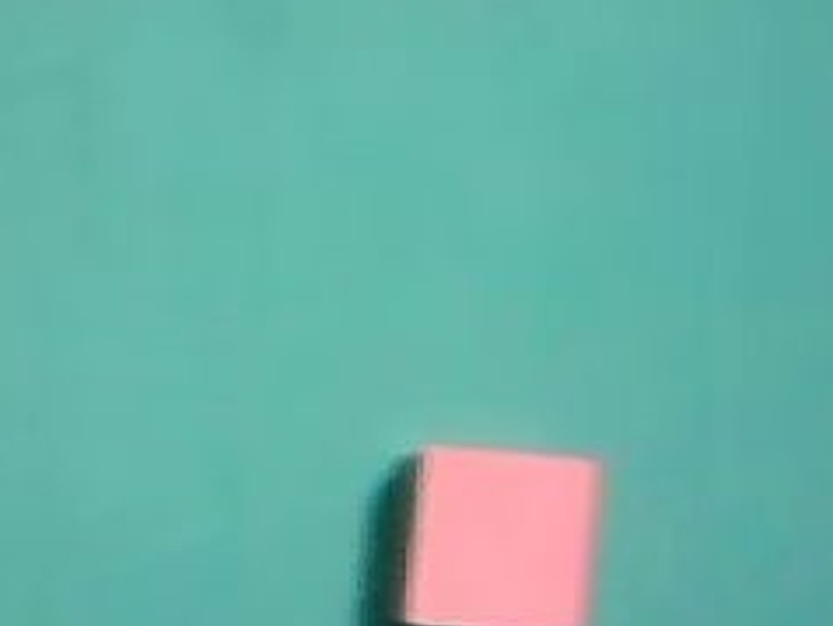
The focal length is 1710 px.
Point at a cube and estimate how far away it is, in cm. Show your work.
Position in the image: (502, 547)
Endpoints: (411, 534), (592, 550)
Apparent span = sqrt((592 - 411)**2 + (550 - 534)**2) = 182 px
True span ~ 3.1 cm
Depth = focal length * true span / apparent span = 1710 * 3.1 / 182 = 29.1 cm
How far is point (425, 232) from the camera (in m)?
0.328
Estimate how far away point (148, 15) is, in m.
0.328
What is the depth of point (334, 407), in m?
0.317
